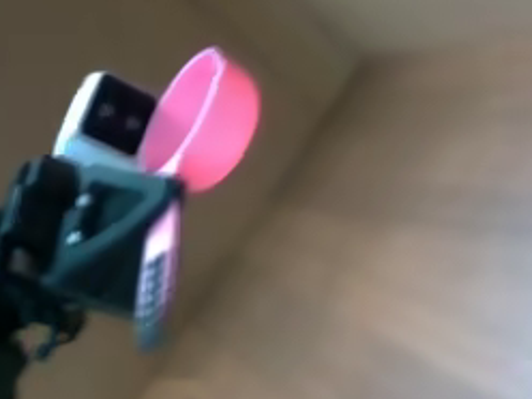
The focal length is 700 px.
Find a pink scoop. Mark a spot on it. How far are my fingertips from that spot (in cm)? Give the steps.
Where the fingertips would meet: pixel (205, 383), depth ≈ 9.5 cm
Pink scoop: pixel (198, 138), depth ≈ 31.6 cm
Forward = object depth - fingertip depth = 31.6 - 9.5 = 22.1 cm
Right of the fingertips ≈ -0.4 cm
Down from the fingertips ≈ -3.0 cm
Straight-line distance = sqrt(forward^2 + right^2 + down^2) = sqrt(22.1^2 + (-0.4)^2 + (-3.0)^2) = 22.3 cm
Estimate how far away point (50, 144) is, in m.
0.991
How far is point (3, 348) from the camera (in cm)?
40.3
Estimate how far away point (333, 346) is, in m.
0.736
